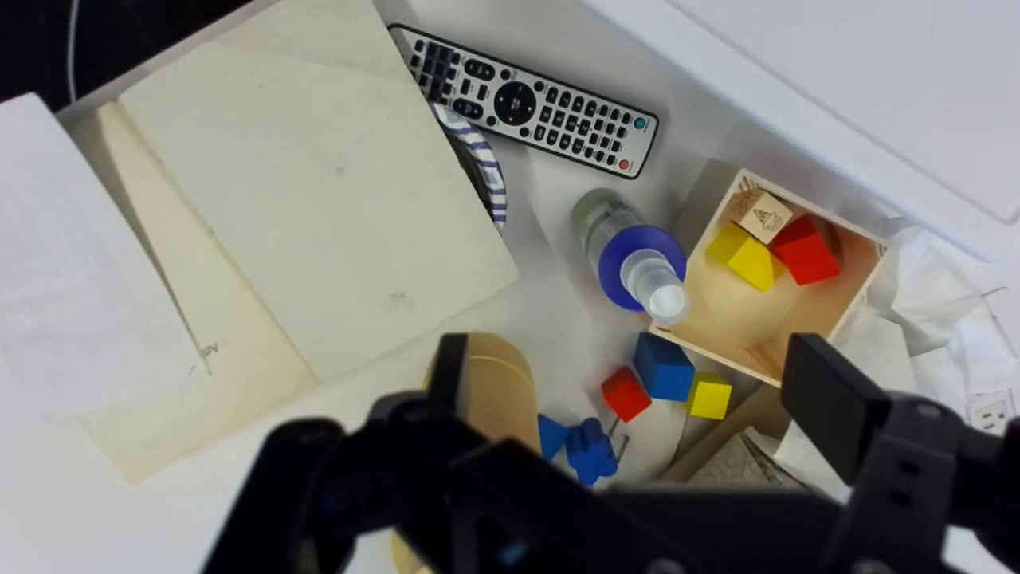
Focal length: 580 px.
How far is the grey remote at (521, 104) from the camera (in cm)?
41.1
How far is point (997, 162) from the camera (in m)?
0.373
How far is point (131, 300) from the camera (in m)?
0.419
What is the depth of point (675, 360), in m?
0.453
